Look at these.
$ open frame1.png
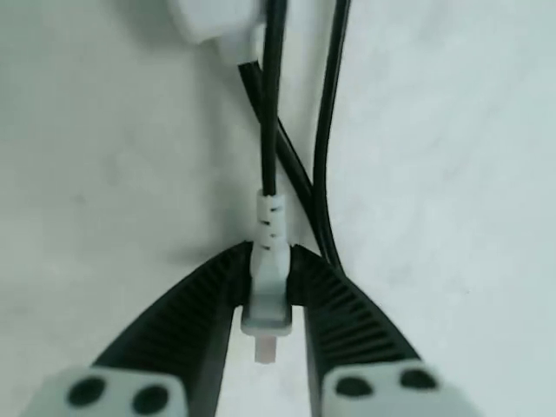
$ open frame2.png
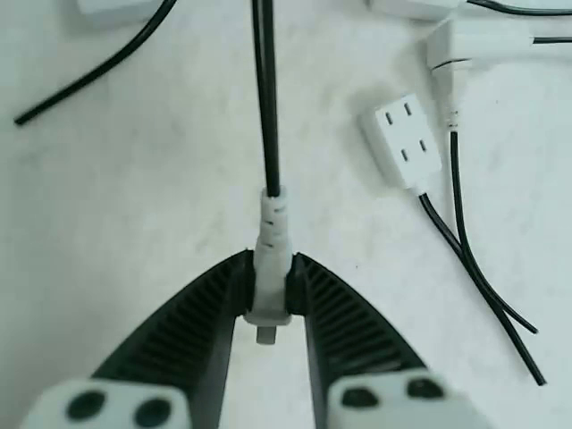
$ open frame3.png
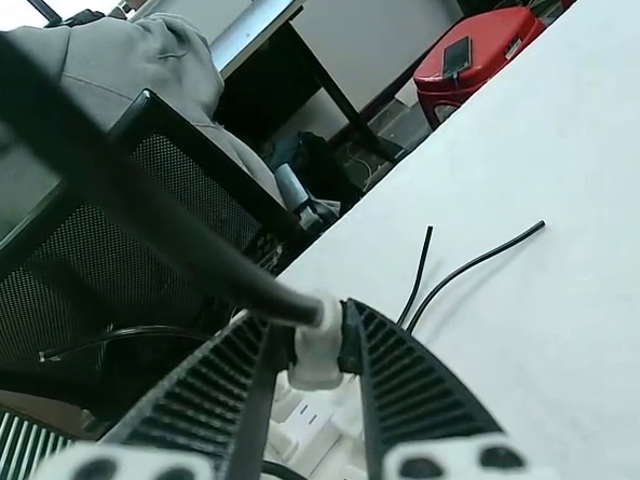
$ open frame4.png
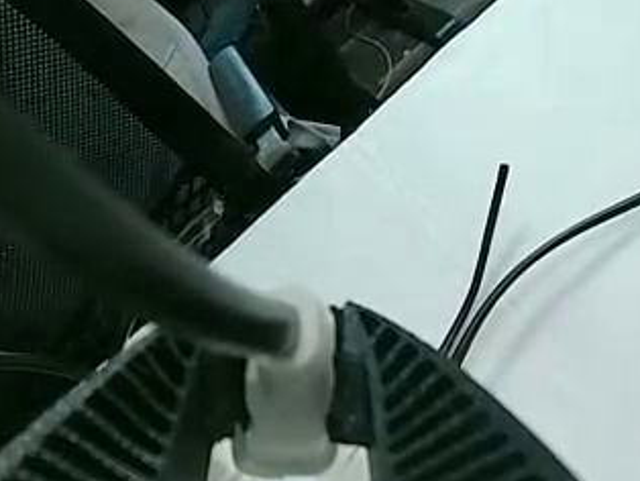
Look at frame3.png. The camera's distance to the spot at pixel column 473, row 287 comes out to 308 millimeters.
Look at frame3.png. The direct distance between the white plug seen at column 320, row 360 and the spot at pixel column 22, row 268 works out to 641 millimeters.
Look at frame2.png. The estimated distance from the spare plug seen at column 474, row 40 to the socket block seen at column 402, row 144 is 72 millimeters.
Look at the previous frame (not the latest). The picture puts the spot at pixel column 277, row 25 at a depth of 1344 millimeters.
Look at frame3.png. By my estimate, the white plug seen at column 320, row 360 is 124 millimeters from the camera.
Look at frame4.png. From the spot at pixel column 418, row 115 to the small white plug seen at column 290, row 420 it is 317 millimeters.
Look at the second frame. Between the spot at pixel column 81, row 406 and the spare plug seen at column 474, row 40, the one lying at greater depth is the spare plug seen at column 474, row 40.
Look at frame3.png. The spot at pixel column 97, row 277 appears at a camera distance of 692 millimeters.
